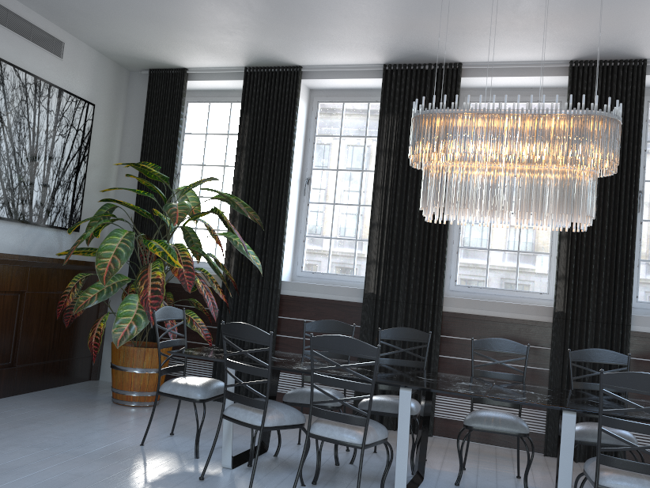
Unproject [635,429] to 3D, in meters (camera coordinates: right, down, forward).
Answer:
(1.46, 0.87, 3.35)

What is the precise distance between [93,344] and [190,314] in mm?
872

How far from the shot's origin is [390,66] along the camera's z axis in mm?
6464

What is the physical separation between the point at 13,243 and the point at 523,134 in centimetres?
428

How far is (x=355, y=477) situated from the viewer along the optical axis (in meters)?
4.58

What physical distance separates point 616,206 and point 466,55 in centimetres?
179

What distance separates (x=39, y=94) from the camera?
6.05 m

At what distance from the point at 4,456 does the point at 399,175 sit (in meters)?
3.86

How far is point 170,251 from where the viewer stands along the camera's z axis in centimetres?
577

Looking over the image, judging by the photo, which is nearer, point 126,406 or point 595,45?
point 595,45

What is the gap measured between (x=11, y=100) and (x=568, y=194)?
4.41 metres

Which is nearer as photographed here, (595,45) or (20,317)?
(595,45)

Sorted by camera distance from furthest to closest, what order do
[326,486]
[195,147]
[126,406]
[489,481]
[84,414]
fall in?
[195,147], [126,406], [84,414], [489,481], [326,486]

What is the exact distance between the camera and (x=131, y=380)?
6085 millimetres

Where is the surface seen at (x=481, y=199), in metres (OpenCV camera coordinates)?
(0.95, -0.27, 4.26)

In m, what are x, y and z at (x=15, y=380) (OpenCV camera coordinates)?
(-2.69, 1.18, 6.08)

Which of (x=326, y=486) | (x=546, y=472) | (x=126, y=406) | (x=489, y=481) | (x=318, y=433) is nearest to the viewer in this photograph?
(x=318, y=433)

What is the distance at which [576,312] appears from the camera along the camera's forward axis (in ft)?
19.0

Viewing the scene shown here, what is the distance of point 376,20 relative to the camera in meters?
5.44

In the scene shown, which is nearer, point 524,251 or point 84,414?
point 84,414

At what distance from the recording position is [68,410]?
573 cm

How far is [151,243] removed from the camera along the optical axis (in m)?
5.82

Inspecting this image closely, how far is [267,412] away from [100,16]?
12.4 feet
